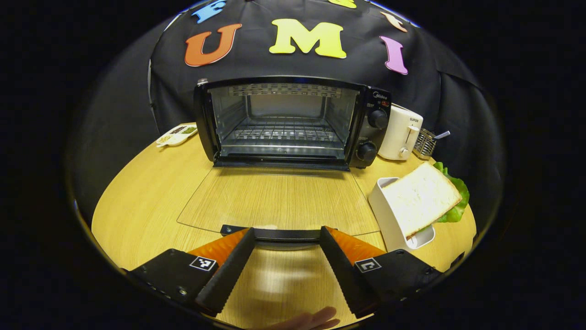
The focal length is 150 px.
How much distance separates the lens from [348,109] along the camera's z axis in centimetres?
22.6

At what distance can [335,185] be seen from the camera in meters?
0.249

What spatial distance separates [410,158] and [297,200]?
1.270ft

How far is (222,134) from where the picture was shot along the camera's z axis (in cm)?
24.7

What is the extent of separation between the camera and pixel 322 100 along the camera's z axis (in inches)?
14.33

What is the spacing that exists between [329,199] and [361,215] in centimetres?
6.0

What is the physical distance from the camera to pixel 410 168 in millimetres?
298

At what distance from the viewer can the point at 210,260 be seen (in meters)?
0.066

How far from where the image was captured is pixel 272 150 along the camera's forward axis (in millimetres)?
270

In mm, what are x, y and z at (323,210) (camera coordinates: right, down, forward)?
(48, 72, 205)

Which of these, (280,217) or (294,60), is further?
(294,60)

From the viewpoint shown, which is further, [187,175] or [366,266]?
[187,175]

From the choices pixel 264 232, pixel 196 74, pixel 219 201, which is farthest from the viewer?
pixel 196 74

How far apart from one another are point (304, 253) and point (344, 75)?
67.3 centimetres

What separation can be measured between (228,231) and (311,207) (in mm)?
124

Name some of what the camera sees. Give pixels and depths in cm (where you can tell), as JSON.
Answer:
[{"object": "white toaster", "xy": [400, 133], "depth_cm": 26.0}, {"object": "electric oven", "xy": [293, 121], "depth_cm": 39.3}, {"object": "small wire basket", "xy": [425, 144]}, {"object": "white holder", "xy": [389, 220], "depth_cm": 15.5}, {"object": "round wooden table", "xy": [151, 183]}, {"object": "seasoning dish", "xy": [176, 135], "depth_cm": 36.8}]

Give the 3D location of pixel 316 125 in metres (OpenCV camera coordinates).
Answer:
(0.067, -0.130, 0.379)

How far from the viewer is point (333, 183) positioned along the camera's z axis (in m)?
0.254
